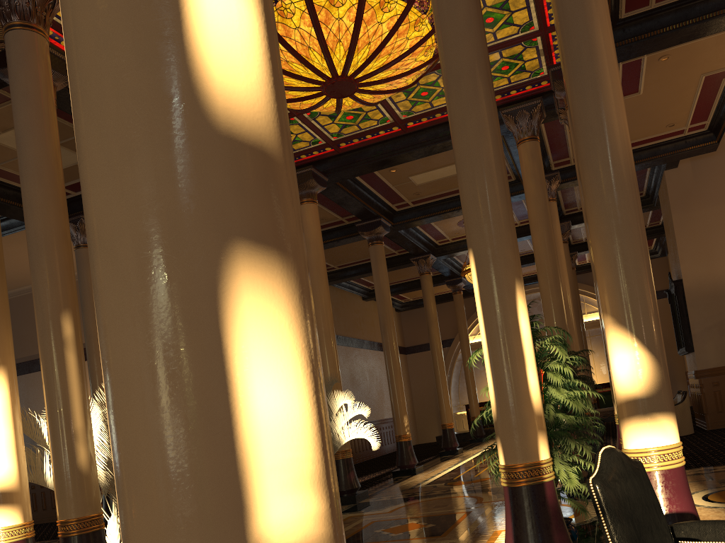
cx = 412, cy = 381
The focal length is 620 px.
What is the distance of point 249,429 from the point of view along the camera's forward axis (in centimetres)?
89

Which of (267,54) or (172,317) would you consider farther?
(267,54)

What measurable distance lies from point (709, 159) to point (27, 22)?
12943 millimetres

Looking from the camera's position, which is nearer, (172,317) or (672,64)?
(172,317)

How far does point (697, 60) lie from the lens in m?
9.74

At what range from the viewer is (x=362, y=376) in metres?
22.2

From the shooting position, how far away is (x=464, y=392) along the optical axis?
87.2 feet

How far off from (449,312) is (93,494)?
73.1 feet

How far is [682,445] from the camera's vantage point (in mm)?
11533

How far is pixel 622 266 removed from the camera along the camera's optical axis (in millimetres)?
3924

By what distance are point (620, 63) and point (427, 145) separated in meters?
3.25

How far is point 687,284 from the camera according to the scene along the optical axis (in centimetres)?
1369

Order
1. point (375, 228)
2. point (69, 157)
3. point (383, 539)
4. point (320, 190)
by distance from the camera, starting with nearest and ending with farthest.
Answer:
point (383, 539)
point (69, 157)
point (320, 190)
point (375, 228)

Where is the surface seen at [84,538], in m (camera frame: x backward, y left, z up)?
(-5.31, 2.79, -1.36)

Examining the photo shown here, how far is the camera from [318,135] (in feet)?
33.2

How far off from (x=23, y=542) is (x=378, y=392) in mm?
17990

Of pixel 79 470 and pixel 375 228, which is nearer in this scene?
pixel 79 470

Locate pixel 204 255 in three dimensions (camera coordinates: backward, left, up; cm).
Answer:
(-89, 30, 18)

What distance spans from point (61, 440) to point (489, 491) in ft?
19.7

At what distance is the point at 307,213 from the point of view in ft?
35.6

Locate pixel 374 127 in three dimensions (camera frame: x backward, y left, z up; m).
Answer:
(-10.26, 0.66, 4.23)

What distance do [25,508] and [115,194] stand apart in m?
5.89

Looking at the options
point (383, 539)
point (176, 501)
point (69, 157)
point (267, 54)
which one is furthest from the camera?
point (69, 157)
